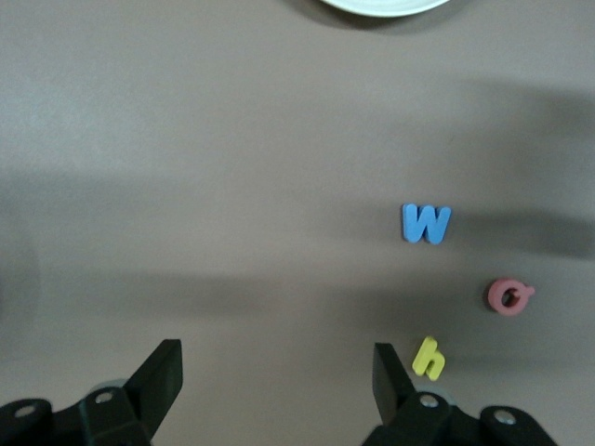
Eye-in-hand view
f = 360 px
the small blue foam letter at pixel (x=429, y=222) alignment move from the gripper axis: 11.6 cm right, 5.4 cm up
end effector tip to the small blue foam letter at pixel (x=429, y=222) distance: 18.9 cm
